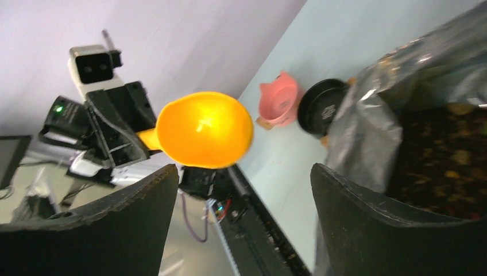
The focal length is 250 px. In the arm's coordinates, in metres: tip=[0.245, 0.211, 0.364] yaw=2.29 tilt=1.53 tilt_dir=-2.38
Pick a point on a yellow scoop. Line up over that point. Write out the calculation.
Yellow scoop: pixel (201, 133)
Where the gripper would land: (411, 253)
Error right in the picture ≈ -0.063 m
Error up in the picture ≈ 0.063 m
Picture right, in the arm's axes = (cos(yaw), sin(yaw)) = (cos(2.29), sin(2.29)) = (-0.659, 0.752)
Picture up, in the arm's axes = (-sin(yaw), cos(yaw)) = (-0.752, -0.659)
Move = error right × picture right + error up × picture up = -0.063 × (-0.659, 0.752) + 0.063 × (-0.752, -0.659) = (-0.006, -0.089) m
Goal = tip + move = (0.245, 0.211) + (-0.006, -0.089) = (0.239, 0.122) m
Length of the move = √((-0.006)² + (-0.089)²) = 0.089 m
Lined up already (within 0.02 m)? 0.089 ≥ 0.02, so no
